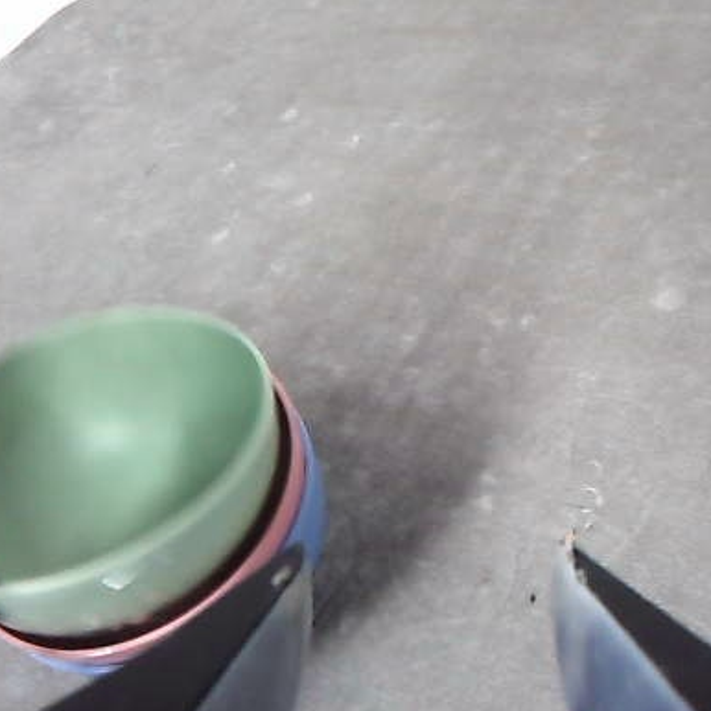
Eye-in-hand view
How far does the green bowl located at (85, 454) sit from the gripper fingertips?
My estimate: 29.1 cm.
